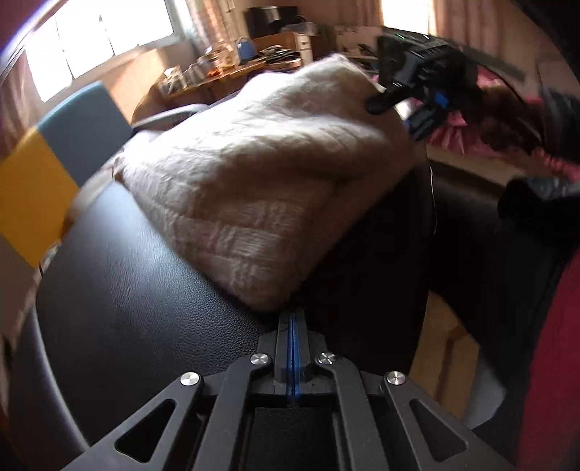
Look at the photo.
<question>Is the camera closer to the spot at (374, 159) than to the spot at (421, 412)?</question>
<answer>No</answer>
<question>Is the spot at (112, 309) more than 0.1 meters from where the picture was taken?</question>
<answer>Yes</answer>
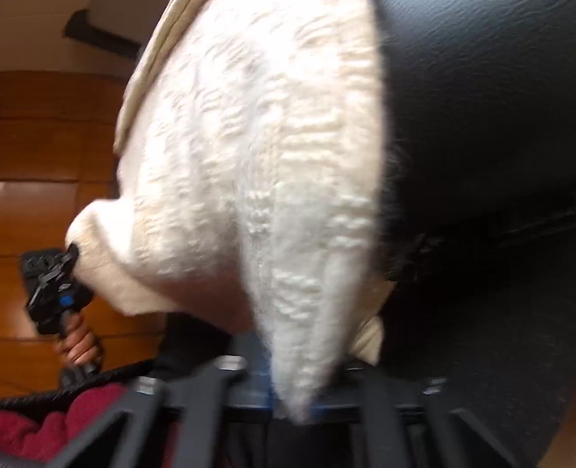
<question>Is the camera closer to the spot at (133, 413) than to the spot at (129, 337)?</question>
<answer>Yes</answer>
<question>Is the spot at (146, 344) more than 3 meters from where the picture was taken?</question>
<answer>No</answer>
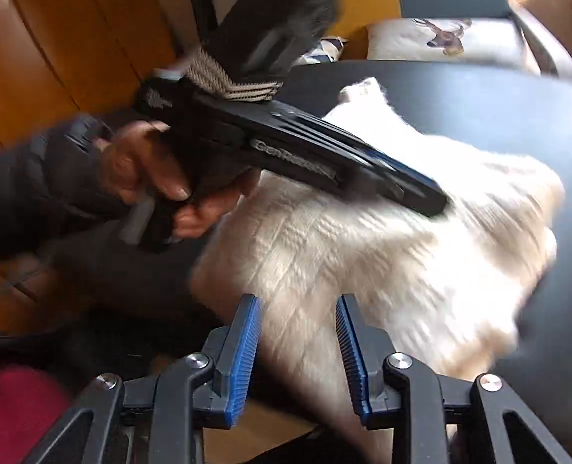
<question>Is the camera closer to the spot at (356, 380) than to the spot at (527, 379)?</question>
<answer>Yes</answer>
<question>Is the spot at (257, 11) more than 0.2 meters from where the picture was taken?</question>
<answer>No</answer>
